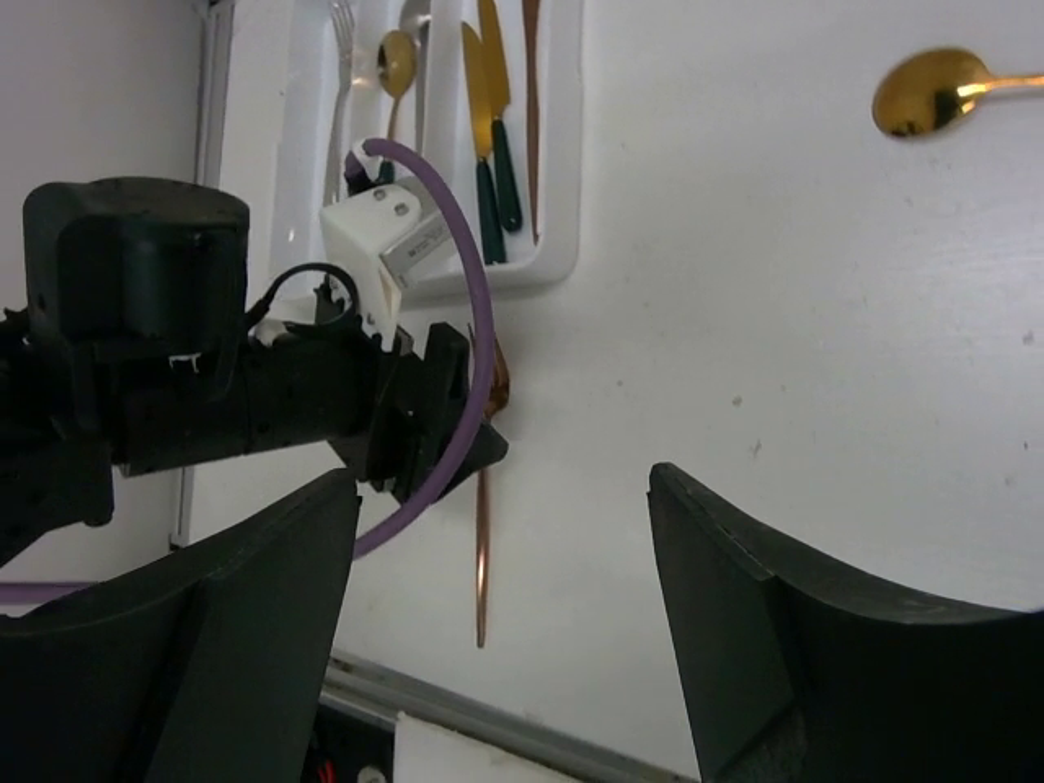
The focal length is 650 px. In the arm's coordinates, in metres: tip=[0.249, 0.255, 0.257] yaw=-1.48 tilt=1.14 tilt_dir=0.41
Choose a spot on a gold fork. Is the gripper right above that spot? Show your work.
Gold fork: pixel (480, 570)
Going straight down, the gripper lands at: (765, 489)
Offset right in the picture ≈ -0.188 m
Offset up in the picture ≈ -0.049 m
Picture right, in the arm's axes = (cos(yaw), sin(yaw)) = (cos(-1.48), sin(-1.48)) = (0.091, -0.996)
Picture up, in the arm's axes = (-sin(yaw), cos(yaw)) = (0.996, 0.091)
Move = offset right · picture right + offset up · picture up = -0.188 · (0.091, -0.996) + (-0.049) · (0.996, 0.091) = (-0.066, 0.183) m
Goal = tip + move = (0.249, 0.255) + (-0.066, 0.183) = (0.183, 0.438) m
Distance to move = √((-0.066)² + 0.183²) = 0.195 m
Lined up (within 0.02 m)? 0.195 ≥ 0.02, so no
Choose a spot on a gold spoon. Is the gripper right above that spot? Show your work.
Gold spoon: pixel (933, 88)
Going straight down, the gripper lands at: (765, 489)
Offset right in the picture ≈ 0.095 m
Offset up in the picture ≈ 0.186 m
Picture right, in the arm's axes = (cos(yaw), sin(yaw)) = (cos(-1.48), sin(-1.48)) = (0.091, -0.996)
Picture up, in the arm's axes = (-sin(yaw), cos(yaw)) = (0.996, 0.091)
Move = offset right · picture right + offset up · picture up = 0.095 · (0.091, -0.996) + 0.186 · (0.996, 0.091) = (0.194, -0.078) m
Goal = tip + move = (0.249, 0.255) + (0.194, -0.078) = (0.443, 0.177) m
Distance to move = √(0.194² + (-0.078)²) = 0.209 m
Lined up (within 0.02 m)? 0.209 ≥ 0.02, so no
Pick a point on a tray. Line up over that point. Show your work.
Tray: pixel (545, 261)
Going straight down, the gripper lands at: (765, 489)
Offset right in the picture ≈ -0.110 m
Offset up in the picture ≈ 0.139 m
Picture right, in the arm's axes = (cos(yaw), sin(yaw)) = (cos(-1.48), sin(-1.48)) = (0.091, -0.996)
Picture up, in the arm's axes = (-sin(yaw), cos(yaw)) = (0.996, 0.091)
Move = offset right · picture right + offset up · picture up = -0.110 · (0.091, -0.996) + 0.139 · (0.996, 0.091) = (0.128, 0.122) m
Goal = tip + move = (0.249, 0.255) + (0.128, 0.122) = (0.377, 0.377) m
Distance to move = √(0.128² + 0.122²) = 0.177 m
Lined up to begin with (within 0.02 m)? 0.177 ≥ 0.02, so no
